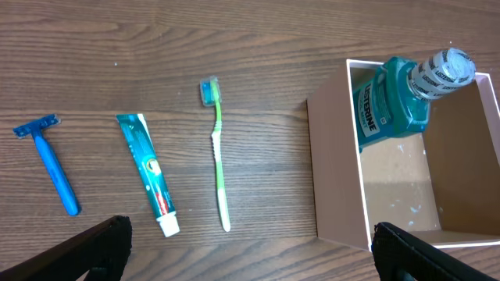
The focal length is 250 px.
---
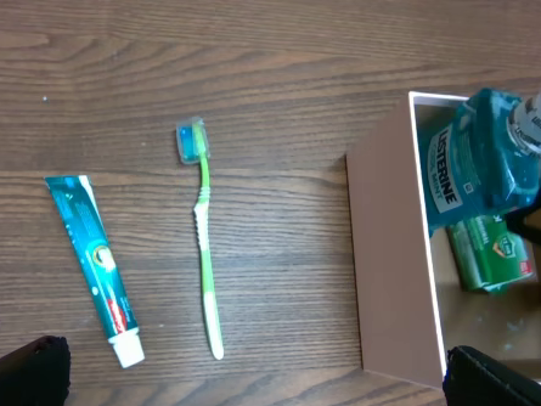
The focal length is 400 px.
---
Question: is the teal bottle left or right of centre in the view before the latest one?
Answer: right

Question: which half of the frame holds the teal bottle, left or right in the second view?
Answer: right

